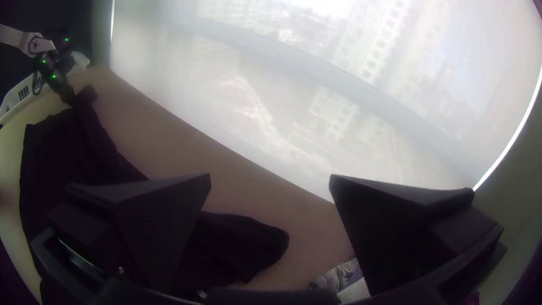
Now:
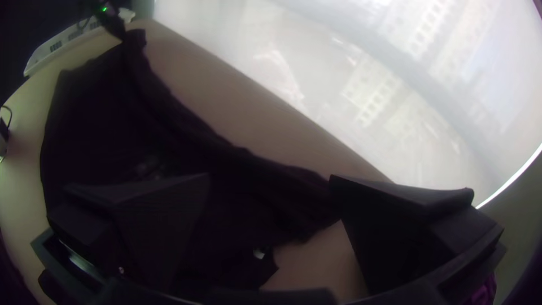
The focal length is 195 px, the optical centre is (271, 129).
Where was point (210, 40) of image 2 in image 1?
[161, 81]
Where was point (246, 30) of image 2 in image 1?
[191, 70]
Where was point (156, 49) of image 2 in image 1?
[106, 101]
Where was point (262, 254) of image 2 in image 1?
[202, 295]
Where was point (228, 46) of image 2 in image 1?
[178, 86]
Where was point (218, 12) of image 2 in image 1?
[166, 52]
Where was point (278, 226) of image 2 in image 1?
[214, 271]
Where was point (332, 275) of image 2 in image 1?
out of view
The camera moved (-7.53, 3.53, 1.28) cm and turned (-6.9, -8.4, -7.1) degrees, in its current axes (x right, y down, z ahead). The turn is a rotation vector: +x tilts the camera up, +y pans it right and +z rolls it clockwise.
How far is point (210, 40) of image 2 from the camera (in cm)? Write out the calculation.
In image 1: (161, 81)
Lens distortion: too large to triangulate
Estimated depth ≈ 77.4 cm
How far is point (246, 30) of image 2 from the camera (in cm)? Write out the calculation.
In image 1: (191, 70)
Lens distortion: too large to triangulate
Estimated depth ≈ 66.0 cm
